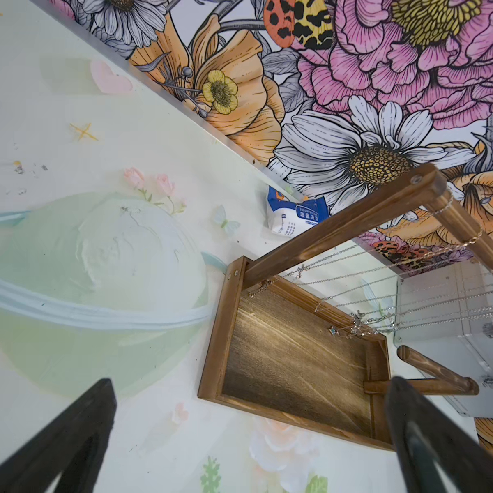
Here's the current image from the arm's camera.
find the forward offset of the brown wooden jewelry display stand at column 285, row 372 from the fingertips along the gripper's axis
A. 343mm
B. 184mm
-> B
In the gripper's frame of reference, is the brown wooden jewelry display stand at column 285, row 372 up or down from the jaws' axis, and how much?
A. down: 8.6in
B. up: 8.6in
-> A
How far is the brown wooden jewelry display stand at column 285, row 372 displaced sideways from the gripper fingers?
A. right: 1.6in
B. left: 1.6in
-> A
